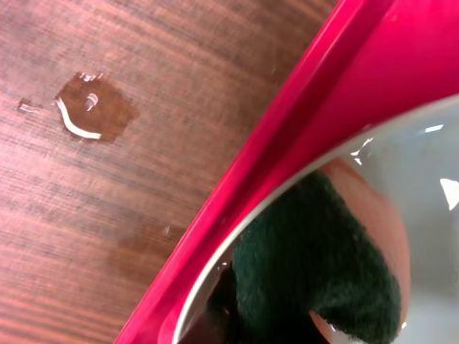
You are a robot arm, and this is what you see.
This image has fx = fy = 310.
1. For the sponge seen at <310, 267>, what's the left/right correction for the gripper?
right 1.3 centimeters
